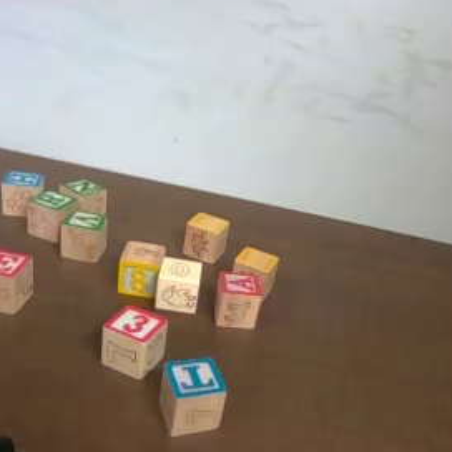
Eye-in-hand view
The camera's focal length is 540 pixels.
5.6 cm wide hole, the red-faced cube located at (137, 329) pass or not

Yep

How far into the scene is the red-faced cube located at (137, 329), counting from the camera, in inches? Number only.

13.1

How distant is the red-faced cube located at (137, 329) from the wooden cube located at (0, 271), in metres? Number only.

0.104

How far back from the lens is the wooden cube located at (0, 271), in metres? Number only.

0.352

